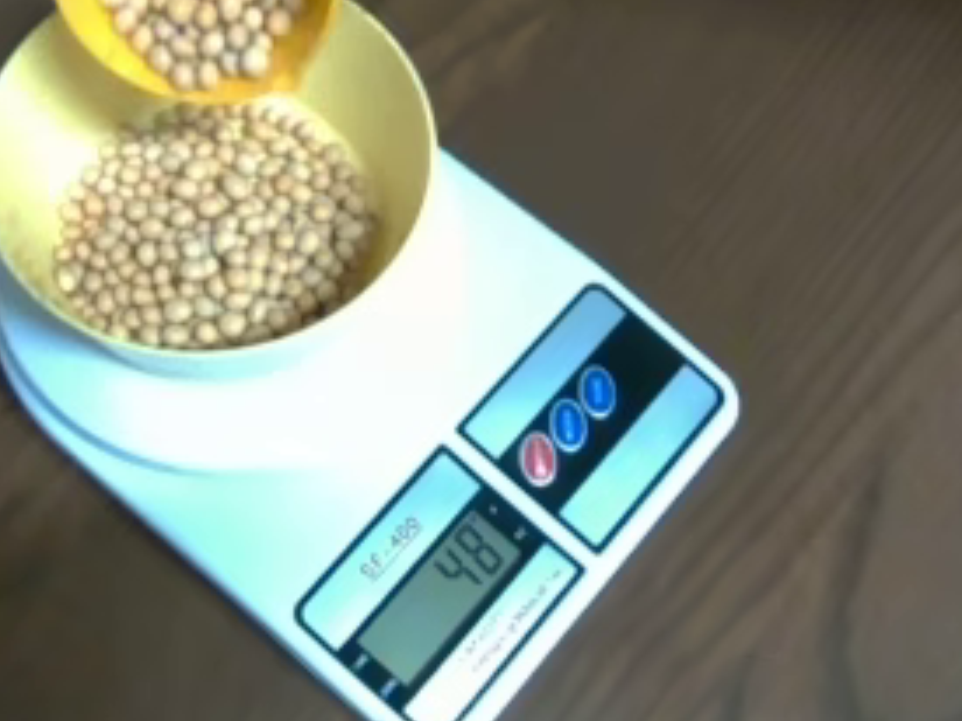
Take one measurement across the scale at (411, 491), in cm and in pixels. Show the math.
Physical span ≈ 15.0 cm
Edge pixels: (184, 555), (494, 190)
Span in the image = √((494 − 184)² + (555 − 190)²) = 479 px
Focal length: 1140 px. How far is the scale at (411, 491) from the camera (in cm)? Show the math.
Distance = focal length × physical span ÷ span in the image = 1140 × 15.0 ÷ 479 = 35.7 cm
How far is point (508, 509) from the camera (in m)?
0.330
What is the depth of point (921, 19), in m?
0.415
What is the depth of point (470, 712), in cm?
31.4
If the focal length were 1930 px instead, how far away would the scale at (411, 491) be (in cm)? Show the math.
Distance = focal length × physical span ÷ span in the image = 1930 × 15.0 ÷ 479 = 60.4 cm
